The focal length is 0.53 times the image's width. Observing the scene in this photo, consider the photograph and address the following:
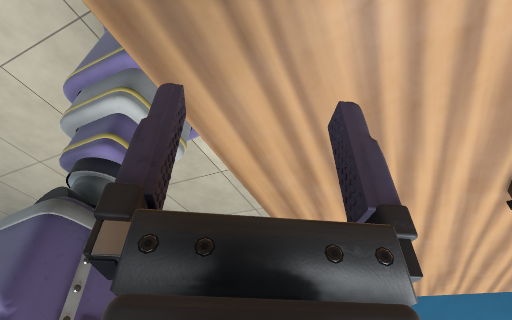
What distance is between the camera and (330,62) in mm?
236

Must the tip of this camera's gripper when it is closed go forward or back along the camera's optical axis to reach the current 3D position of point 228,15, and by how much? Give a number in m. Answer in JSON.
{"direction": "forward", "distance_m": 0.082}

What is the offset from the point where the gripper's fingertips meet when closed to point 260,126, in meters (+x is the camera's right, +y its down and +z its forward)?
(0.003, -0.012, 0.171)

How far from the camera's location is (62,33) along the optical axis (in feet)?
3.44

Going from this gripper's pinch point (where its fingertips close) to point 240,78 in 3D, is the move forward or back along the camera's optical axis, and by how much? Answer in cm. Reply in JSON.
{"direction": "forward", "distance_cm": 12.5}

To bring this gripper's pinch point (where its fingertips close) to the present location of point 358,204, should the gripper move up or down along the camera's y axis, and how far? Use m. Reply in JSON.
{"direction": "down", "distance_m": 0.040}

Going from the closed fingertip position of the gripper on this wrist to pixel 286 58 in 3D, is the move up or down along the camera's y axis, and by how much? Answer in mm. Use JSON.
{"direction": "up", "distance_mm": 62}

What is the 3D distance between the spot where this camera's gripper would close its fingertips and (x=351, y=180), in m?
0.05

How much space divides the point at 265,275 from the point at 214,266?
0.039 ft

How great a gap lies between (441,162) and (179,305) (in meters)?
0.36

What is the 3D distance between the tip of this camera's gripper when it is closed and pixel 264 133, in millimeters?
179

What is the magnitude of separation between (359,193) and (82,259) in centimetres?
40.2

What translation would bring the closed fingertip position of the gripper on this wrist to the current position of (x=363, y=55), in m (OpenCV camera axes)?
(0.087, -0.062, 0.102)

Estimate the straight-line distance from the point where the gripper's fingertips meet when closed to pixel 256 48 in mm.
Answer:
122

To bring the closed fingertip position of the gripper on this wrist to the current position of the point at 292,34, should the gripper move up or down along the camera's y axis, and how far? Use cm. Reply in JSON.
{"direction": "up", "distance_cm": 7.5}

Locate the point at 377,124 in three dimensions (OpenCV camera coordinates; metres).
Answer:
(0.127, -0.037, 0.288)

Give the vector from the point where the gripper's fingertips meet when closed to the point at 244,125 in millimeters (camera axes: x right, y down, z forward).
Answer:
(-15, -13, 171)

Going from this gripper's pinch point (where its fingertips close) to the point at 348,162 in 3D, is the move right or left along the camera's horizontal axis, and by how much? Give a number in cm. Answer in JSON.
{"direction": "right", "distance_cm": 3.4}

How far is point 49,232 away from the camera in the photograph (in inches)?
13.81

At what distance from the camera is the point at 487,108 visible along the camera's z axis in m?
0.27
